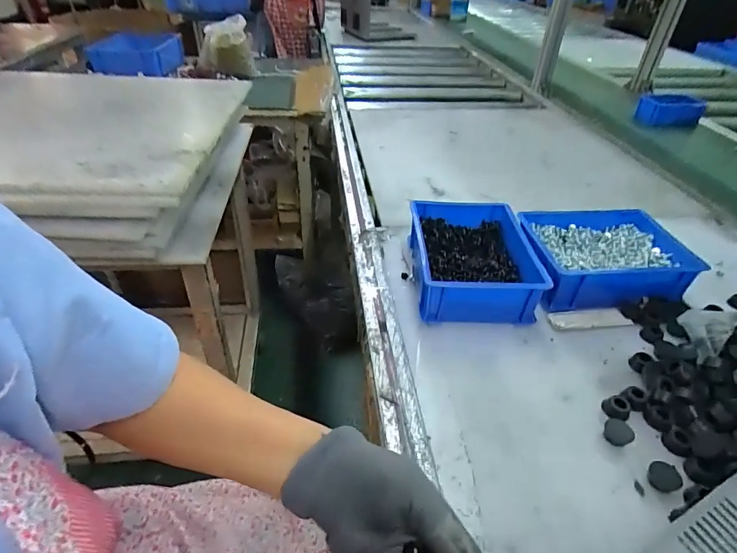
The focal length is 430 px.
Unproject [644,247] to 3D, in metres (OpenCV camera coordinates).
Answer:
(0.380, -0.040, 0.589)

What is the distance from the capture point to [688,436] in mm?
390

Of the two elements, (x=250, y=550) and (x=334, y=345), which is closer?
(x=250, y=550)

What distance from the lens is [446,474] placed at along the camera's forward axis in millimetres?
368

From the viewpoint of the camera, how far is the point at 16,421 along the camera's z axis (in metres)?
0.21

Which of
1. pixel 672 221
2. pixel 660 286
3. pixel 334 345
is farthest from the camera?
pixel 334 345

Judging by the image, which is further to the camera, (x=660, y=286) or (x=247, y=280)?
(x=247, y=280)

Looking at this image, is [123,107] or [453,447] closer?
[453,447]

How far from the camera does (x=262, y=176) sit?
1.52m

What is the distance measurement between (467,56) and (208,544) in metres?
2.02

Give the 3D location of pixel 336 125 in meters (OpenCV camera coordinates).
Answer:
(-0.078, -0.371, 1.051)

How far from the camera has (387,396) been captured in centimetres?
42.8

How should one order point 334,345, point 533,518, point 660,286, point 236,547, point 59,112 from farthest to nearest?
point 334,345 > point 59,112 > point 660,286 > point 236,547 > point 533,518

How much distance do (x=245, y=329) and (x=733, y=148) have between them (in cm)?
143.7

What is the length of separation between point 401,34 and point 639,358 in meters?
2.11

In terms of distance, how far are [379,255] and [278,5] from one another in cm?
156.5

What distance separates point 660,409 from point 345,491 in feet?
1.07

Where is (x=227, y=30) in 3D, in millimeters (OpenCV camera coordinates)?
(-409, -715, 1240)

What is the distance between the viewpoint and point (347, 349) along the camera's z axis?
1.44 m

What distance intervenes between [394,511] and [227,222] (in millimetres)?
1278

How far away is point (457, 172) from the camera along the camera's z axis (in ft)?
3.43

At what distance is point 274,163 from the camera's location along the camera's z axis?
150.6 centimetres

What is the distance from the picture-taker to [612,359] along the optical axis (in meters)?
0.48
